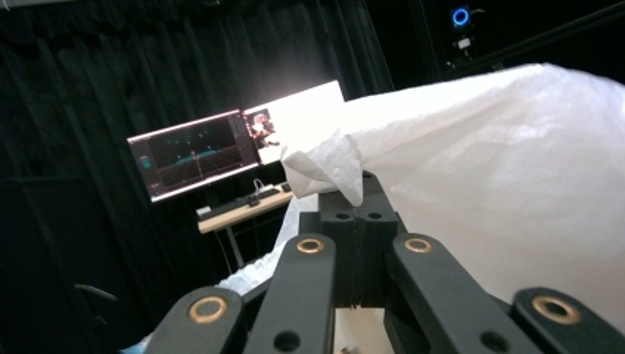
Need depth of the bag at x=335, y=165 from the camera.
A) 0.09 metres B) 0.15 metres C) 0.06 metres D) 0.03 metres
A) 0.09 metres
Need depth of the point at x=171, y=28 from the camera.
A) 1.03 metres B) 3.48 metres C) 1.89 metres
C) 1.89 metres
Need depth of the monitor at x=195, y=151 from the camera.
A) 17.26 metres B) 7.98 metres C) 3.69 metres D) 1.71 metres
D) 1.71 metres
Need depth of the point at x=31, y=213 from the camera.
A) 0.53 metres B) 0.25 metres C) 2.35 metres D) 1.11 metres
D) 1.11 metres
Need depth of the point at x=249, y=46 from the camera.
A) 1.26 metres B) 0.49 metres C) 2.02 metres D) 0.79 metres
C) 2.02 metres
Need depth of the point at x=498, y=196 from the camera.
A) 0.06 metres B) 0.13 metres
B) 0.13 metres
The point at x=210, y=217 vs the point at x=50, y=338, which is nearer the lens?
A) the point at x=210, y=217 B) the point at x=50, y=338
B) the point at x=50, y=338
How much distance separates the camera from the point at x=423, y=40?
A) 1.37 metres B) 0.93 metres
A) 1.37 metres
